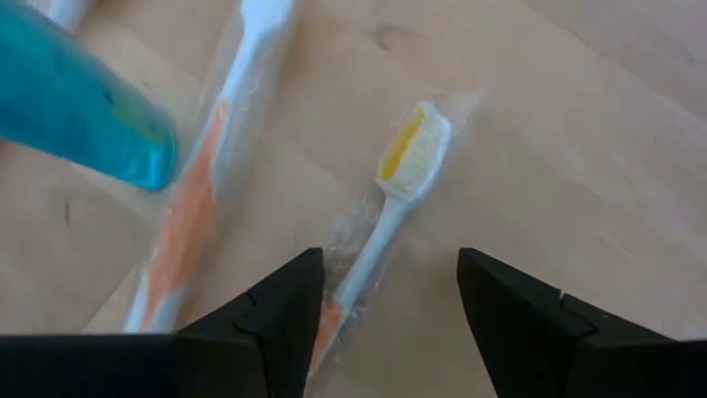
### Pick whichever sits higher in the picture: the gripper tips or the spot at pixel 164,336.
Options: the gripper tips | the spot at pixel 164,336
the gripper tips

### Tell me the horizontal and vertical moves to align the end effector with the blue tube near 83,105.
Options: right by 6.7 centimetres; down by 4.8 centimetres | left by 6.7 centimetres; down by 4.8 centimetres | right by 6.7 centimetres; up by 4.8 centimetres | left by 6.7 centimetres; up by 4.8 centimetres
left by 6.7 centimetres; up by 4.8 centimetres

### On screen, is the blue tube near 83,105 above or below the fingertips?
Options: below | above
above

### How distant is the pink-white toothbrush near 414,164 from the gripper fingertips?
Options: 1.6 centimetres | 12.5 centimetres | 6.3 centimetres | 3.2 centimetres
3.2 centimetres

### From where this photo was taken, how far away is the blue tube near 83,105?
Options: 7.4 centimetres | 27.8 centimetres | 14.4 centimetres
7.4 centimetres

